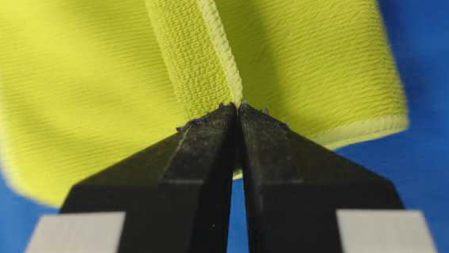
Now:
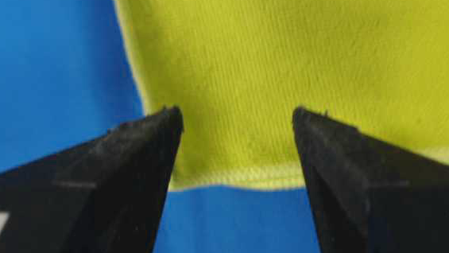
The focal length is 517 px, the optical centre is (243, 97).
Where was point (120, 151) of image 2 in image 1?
on the gripper
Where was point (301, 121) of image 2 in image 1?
on the gripper
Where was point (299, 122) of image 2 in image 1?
on the gripper
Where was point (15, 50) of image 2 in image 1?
out of view
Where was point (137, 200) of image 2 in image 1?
on the gripper
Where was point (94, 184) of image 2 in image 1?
on the gripper
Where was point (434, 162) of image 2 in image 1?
on the gripper
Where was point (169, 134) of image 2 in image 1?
on the gripper
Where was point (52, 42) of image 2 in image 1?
out of view
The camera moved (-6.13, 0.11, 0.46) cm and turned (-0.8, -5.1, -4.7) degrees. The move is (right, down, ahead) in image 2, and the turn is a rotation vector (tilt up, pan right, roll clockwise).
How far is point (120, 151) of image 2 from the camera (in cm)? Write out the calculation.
Same point in image 1: it moves with the camera, so can't triangulate
Depth by eye ~ 10.9 cm
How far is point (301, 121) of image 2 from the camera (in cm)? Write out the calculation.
Same point in image 1: it moves with the camera, so can't triangulate
Depth by eye ~ 14.7 cm
